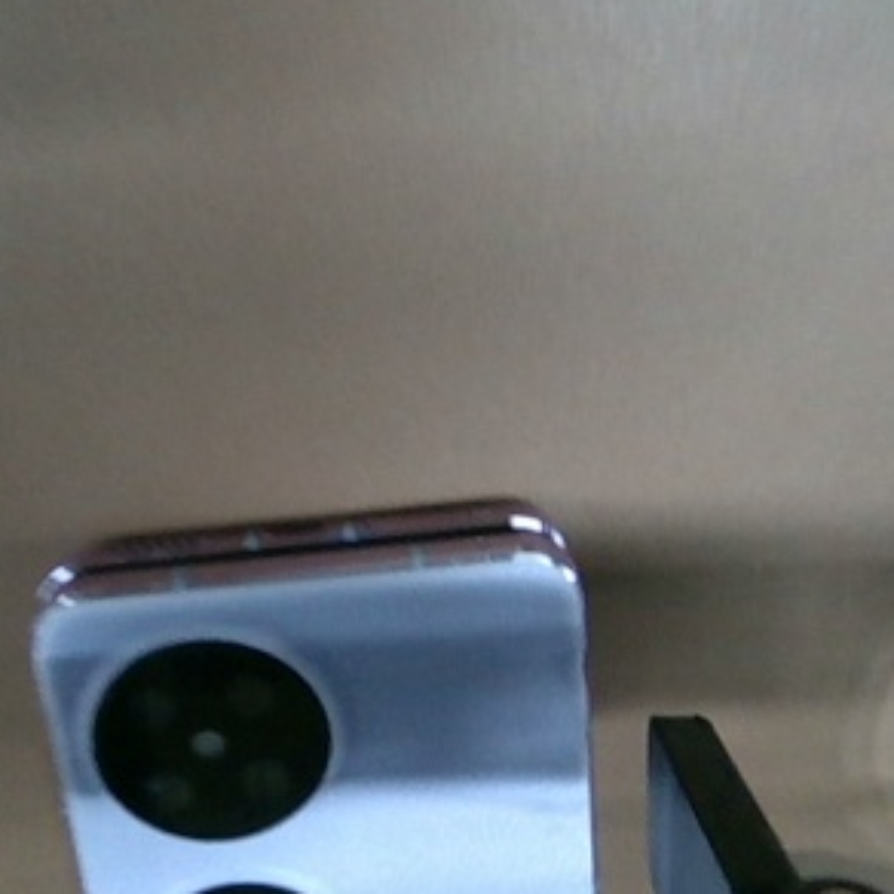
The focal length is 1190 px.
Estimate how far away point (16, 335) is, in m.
0.162
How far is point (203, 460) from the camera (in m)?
0.168
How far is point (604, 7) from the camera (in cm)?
15.2
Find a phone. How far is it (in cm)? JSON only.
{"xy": [319, 721], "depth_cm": 16.9}
